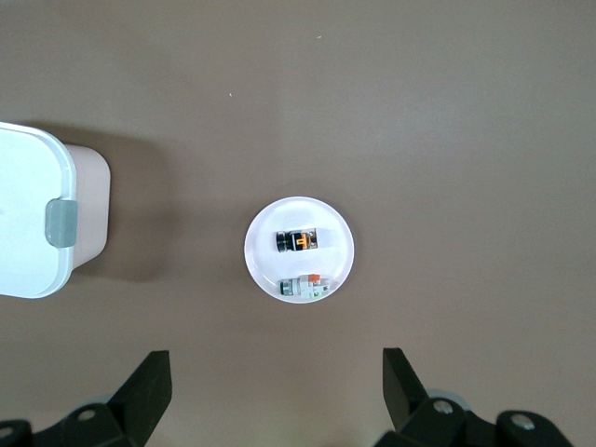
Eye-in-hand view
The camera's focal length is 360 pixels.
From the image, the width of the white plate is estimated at 18.4cm.
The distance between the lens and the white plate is 61.8cm.
